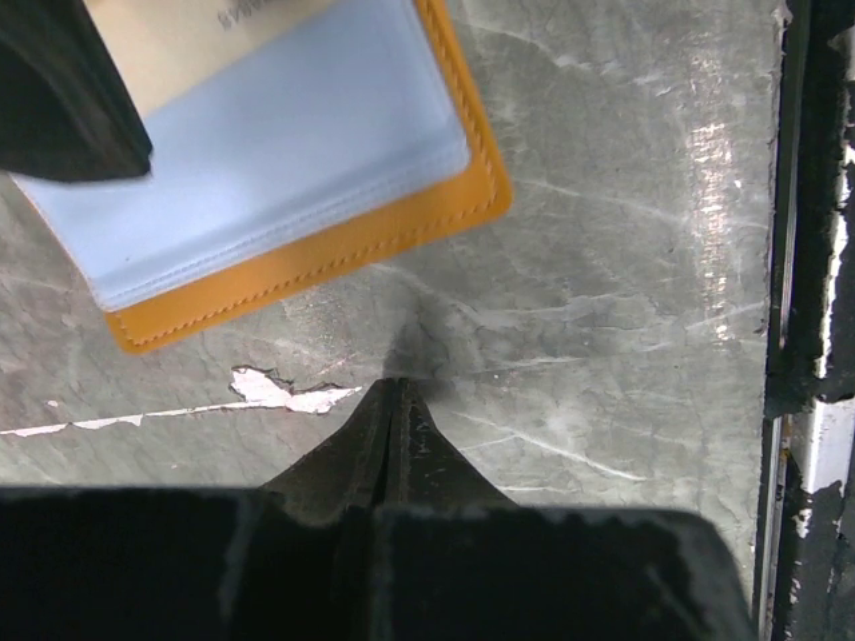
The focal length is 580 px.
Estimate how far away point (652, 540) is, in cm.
3.2
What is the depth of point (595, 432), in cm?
15.1
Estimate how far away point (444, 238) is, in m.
0.131
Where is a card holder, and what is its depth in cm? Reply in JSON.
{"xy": [326, 163], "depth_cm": 11.9}
